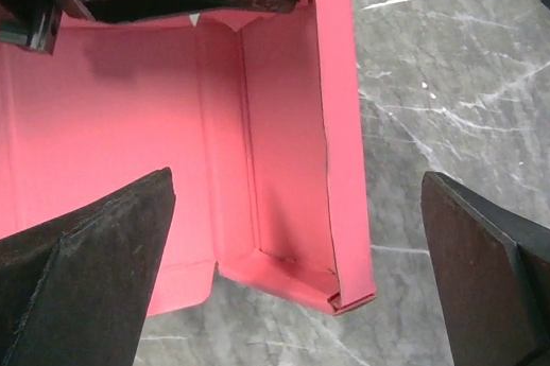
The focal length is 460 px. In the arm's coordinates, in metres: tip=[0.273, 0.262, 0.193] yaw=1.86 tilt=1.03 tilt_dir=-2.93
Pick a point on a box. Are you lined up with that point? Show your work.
Box: at (211, 94)
Where the gripper would land if lowered straight down: (283, 186)
Gap right in the image ≈ -0.035 m
Gap up in the image ≈ 0.044 m
Image right, in the arm's axes = (cos(yaw), sin(yaw)) = (cos(1.86), sin(1.86)) = (-0.285, 0.958)
Image up, in the arm's axes = (-sin(yaw), cos(yaw)) = (-0.958, -0.285)
Move = gap right × image right + gap up × image up = -0.035 × (-0.285, 0.958) + 0.044 × (-0.958, -0.285) = (-0.032, -0.046) m
Goal = tip + move = (0.273, 0.262) + (-0.032, -0.046) = (0.241, 0.216) m
Length of the move = √((-0.032)² + (-0.046)²) = 0.056 m
Lined up (within 0.02 m)? 0.056 ≥ 0.02, so no
